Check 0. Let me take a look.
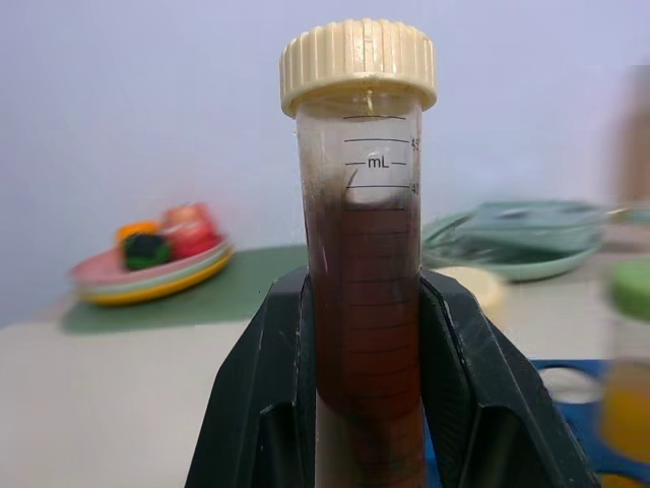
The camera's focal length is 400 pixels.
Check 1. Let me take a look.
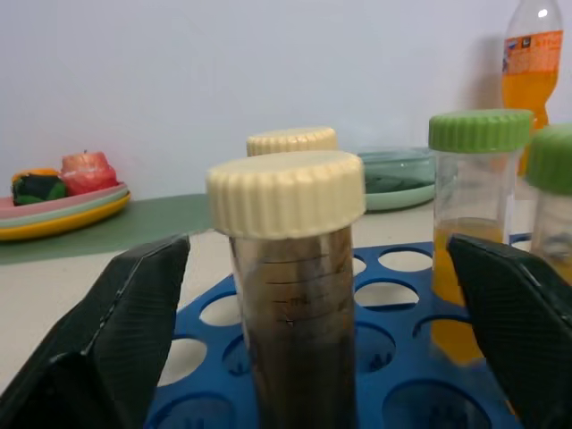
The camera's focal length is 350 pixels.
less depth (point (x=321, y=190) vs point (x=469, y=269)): Point (x=321, y=190).
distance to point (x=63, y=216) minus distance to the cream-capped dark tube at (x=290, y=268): 0.343 m.
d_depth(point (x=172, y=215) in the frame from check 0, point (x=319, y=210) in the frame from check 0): 0.466 m.
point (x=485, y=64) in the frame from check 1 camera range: 0.507 m.
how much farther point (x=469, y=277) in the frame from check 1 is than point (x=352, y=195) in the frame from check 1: 0.021 m.
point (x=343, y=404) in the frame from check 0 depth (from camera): 0.084 m.
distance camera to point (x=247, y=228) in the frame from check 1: 0.067 m.
